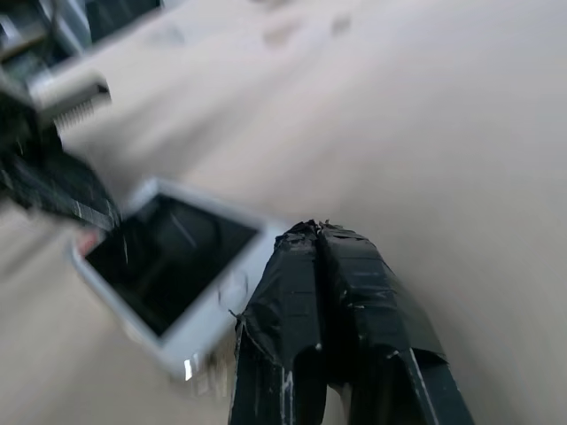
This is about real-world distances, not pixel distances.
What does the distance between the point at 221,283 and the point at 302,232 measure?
0.137 feet

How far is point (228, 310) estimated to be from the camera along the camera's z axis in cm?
10.9

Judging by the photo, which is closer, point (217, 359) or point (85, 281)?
point (217, 359)

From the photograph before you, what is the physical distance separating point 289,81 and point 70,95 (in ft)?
0.431

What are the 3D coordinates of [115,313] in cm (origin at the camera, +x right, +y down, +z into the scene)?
(-6.1, 3.8, 13.0)

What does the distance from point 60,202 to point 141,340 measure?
3.39 inches

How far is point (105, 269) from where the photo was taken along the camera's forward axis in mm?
146

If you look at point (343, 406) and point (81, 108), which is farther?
point (81, 108)

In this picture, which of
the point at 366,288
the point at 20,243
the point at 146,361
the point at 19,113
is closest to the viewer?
the point at 366,288

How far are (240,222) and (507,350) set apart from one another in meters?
0.094

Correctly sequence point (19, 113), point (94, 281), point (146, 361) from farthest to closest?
point (19, 113) > point (94, 281) > point (146, 361)

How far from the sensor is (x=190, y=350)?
0.340ft

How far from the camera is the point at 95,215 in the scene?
0.159 m

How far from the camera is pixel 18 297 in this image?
0.168 m

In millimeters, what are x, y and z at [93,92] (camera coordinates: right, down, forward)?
(-112, -72, 209)

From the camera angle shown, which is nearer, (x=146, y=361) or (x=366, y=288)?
(x=366, y=288)

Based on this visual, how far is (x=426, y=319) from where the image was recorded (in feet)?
0.201

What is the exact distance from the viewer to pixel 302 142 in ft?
0.565

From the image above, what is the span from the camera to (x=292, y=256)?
0.075m

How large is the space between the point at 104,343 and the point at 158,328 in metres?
0.029

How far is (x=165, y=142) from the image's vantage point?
0.746ft

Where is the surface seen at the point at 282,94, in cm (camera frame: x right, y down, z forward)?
(0.2, -7.2, 21.4)
